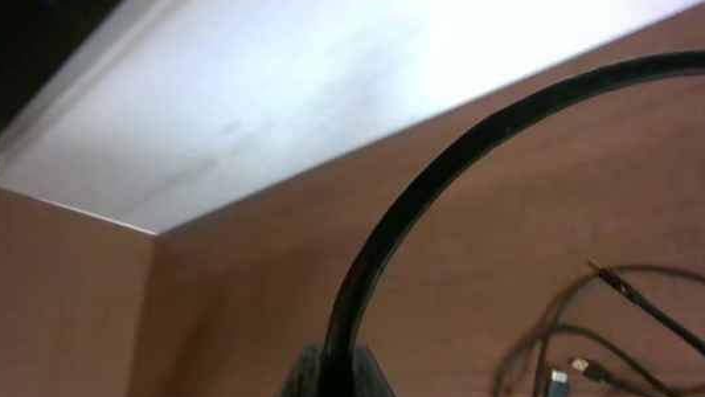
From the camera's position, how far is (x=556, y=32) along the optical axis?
1.756 ft

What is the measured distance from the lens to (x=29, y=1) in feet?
3.136

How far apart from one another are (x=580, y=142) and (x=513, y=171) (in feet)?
0.271

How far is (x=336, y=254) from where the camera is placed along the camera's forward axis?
2.276 ft

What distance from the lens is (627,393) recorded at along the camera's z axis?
1.340 feet

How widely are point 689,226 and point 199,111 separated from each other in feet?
2.082

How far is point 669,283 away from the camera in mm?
421

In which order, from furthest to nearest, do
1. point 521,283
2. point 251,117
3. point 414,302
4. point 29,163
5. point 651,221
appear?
1. point 29,163
2. point 251,117
3. point 414,302
4. point 521,283
5. point 651,221

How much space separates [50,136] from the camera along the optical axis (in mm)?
702

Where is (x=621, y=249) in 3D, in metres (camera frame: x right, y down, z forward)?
(0.283, 0.054, 0.456)

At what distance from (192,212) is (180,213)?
0.102 feet

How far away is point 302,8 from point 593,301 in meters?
0.454

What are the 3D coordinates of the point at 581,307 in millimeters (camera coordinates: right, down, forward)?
(243, 116, 458)

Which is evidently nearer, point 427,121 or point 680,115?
point 680,115

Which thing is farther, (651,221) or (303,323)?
(303,323)

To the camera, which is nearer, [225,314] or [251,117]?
[251,117]

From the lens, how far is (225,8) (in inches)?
19.44

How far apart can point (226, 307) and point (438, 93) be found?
544 millimetres

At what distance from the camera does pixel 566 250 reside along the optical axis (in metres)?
0.488

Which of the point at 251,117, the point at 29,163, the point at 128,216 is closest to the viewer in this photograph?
the point at 251,117

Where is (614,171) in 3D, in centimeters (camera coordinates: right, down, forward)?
(29.5, -3.0, 48.9)

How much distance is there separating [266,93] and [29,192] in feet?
2.035

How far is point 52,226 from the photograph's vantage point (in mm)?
898
